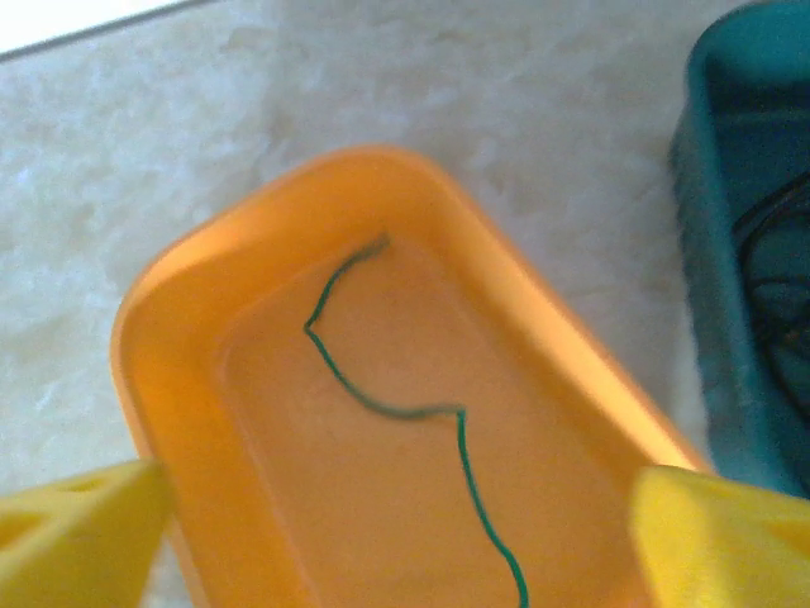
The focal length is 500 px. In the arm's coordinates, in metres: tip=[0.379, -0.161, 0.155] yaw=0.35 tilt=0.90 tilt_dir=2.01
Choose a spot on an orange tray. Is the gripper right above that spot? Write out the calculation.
Orange tray: at (380, 162)
Where the gripper would land: (436, 520)
Offset right in the image ≈ -0.018 m
Offset up in the image ≈ 0.146 m
Image right, in the arm's axes = (cos(yaw), sin(yaw)) = (cos(0.35), sin(0.35)) = (0.939, 0.343)
Image up, in the arm's axes = (-sin(yaw), cos(yaw)) = (-0.343, 0.939)
Move = offset right × image right + offset up × image up = -0.018 × (0.939, 0.343) + 0.146 × (-0.343, 0.939) = (-0.067, 0.131) m
Goal = tip + move = (0.379, -0.161) + (-0.067, 0.131) = (0.312, -0.030) m
Length of the move = √((-0.067)² + 0.131²) = 0.147 m
Lined up (within 0.02 m)? 0.147 ≥ 0.02, so no
